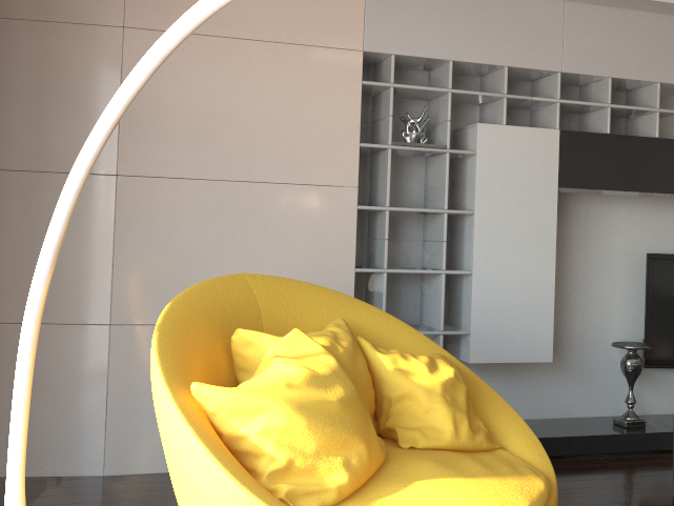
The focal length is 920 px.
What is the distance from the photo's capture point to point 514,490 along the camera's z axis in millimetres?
2807

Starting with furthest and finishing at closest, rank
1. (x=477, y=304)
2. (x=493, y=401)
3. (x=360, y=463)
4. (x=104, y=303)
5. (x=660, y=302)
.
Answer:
1. (x=660, y=302)
2. (x=477, y=304)
3. (x=104, y=303)
4. (x=493, y=401)
5. (x=360, y=463)

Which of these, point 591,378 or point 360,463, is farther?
point 591,378

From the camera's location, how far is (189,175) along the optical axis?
4534 millimetres

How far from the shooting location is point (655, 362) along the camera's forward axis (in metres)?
5.42

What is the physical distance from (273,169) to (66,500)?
1740mm

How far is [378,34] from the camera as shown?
473 centimetres

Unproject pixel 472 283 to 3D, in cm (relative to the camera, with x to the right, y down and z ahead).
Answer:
(72, 16, 488)

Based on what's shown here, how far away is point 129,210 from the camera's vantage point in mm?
4476

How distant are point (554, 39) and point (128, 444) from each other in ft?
9.90

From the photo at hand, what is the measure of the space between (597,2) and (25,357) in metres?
3.68

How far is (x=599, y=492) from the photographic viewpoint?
4.23 m

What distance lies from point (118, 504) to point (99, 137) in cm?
212

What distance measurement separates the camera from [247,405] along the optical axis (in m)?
2.53

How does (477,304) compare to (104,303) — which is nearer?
(104,303)

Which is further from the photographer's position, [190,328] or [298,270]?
[298,270]

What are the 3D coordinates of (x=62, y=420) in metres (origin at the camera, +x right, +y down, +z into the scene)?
(-1.25, 0.76, 4.47)

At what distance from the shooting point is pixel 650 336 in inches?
213

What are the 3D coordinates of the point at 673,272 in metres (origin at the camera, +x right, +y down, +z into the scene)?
(2.04, 0.13, 5.44)

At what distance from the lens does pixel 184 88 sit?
4.52 m

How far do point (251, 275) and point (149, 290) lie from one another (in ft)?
4.24

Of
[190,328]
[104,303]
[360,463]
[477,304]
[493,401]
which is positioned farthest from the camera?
[477,304]

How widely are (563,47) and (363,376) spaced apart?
8.73ft
